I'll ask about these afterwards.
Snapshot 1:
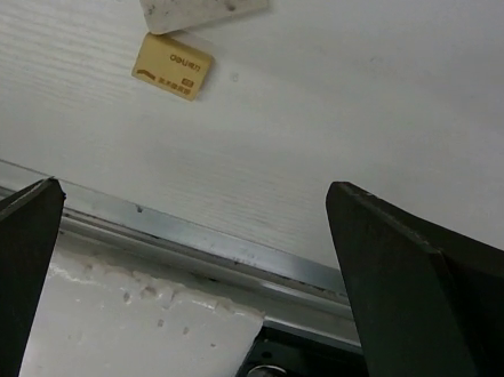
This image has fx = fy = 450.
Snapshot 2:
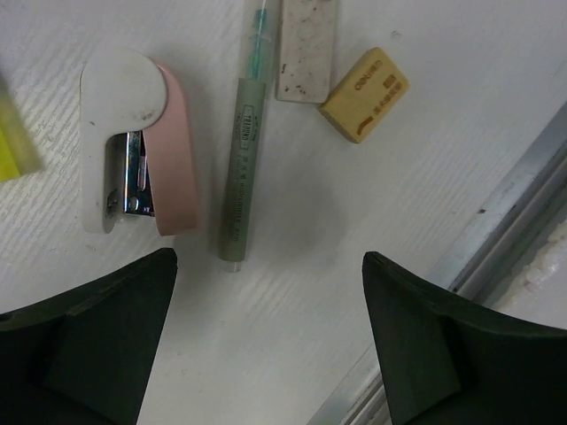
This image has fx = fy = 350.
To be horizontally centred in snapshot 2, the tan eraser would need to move left.
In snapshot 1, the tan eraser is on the left.
